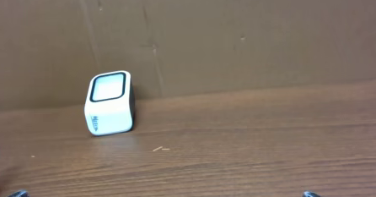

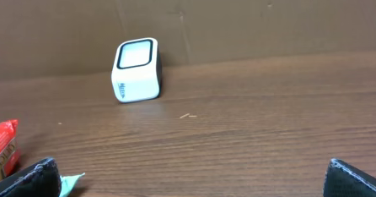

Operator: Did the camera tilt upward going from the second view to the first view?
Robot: yes
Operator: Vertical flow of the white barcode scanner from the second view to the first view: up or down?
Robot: down
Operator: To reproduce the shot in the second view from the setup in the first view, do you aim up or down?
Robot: down
